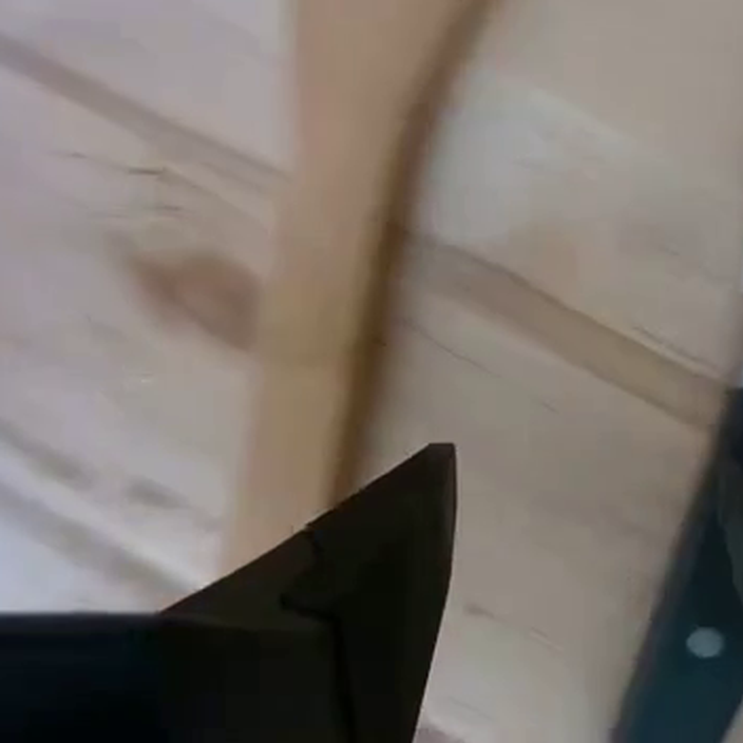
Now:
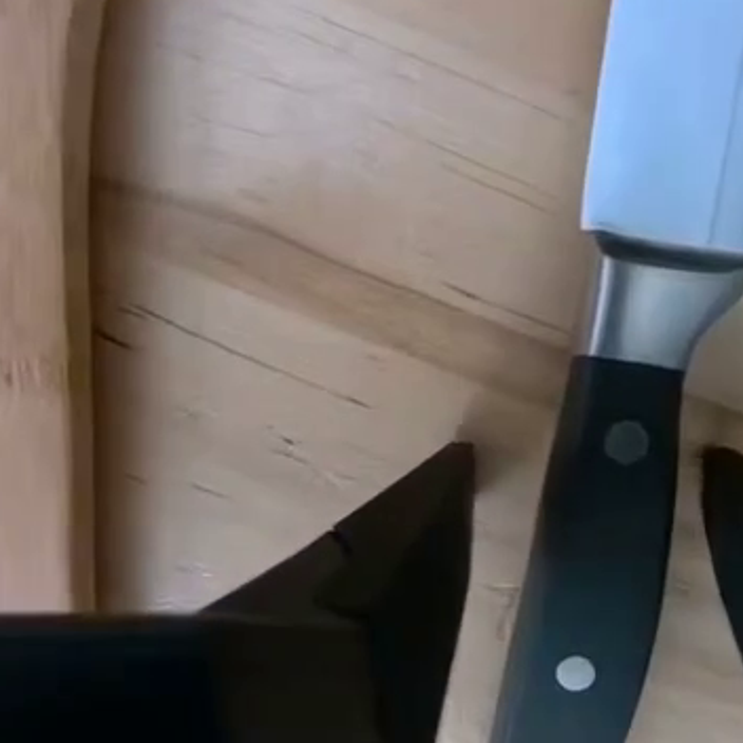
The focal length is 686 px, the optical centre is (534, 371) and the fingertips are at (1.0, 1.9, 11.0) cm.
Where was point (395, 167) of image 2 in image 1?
[603, 235]
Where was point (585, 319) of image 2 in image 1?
[740, 361]
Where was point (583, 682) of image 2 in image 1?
[712, 650]
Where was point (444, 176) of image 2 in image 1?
[640, 245]
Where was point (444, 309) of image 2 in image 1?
[630, 344]
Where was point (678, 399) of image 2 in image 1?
out of view
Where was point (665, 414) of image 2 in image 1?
out of view
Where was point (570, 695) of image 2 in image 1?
[698, 661]
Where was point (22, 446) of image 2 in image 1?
[310, 413]
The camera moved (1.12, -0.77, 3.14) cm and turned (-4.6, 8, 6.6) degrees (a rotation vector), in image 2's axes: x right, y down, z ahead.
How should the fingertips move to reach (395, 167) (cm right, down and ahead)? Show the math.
Match in image 1: (603, 235)
Lens distortion: small
With the camera's turn undone = (603, 235) rotated by (4.6, -8, -6.6) degrees = (488, 176)
Shift in x = 488 - 395 = 93 px
Pixels from centre = 488 - 534 = -46 px
Depth = (focal length * move right - pixels from centre * move ahead) / shift = (686 * 1.12 - (-46) * 3.14) / 93 = (768.32 - (-144.44)) / 93 = 912.76 / 93 = 9.8 cm
Right of the camera = (x - centre x) * depth / focal length = (395 - 534) * 9.8 / 686 = -2.0 cm
Down from the camera = (y - centre y) * depth / focal length = (167 - 371) * 9.8 / 686 = -2.9 cm
Offset = (right, down, depth) - fingertips = (-2.0, -2.9, 9.8) - (1.0, 1.9, 11.0) = (-3.0, -4.8, -1.2) cm
Would the fingertips close on that exact spot? no
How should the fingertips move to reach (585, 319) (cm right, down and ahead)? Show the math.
Match in image 1: (740, 361)
Lens distortion: small
With the camera's turn undone = (740, 361) rotated by (4.6, -8, -6.6) degrees = (635, 289)
Shift in x = 635 - 585 = 50 px
Pixels from centre = 635 - 534 = 101 px
Depth = (focal length * move right - pixels from centre * move ahead) / shift = (686 * 1.12 - 101 * 3.14) / 50 = (768.32 - 317.14) / 50 = 451.18 / 50 = 9.0 cm
Right of the camera = (x - centre x) * depth / focal length = (585 - 534) * 9.0 / 686 = 0.7 cm
Down from the camera = (y - centre y) * depth / focal length = (319 - 371) * 9.0 / 686 = -0.7 cm
Offset = (right, down, depth) - fingertips = (0.7, -0.7, 9.0) - (1.0, 1.9, 11.0) = (-0.3, -2.6, -2.0) cm
Would the fingertips close on that exact spot? no
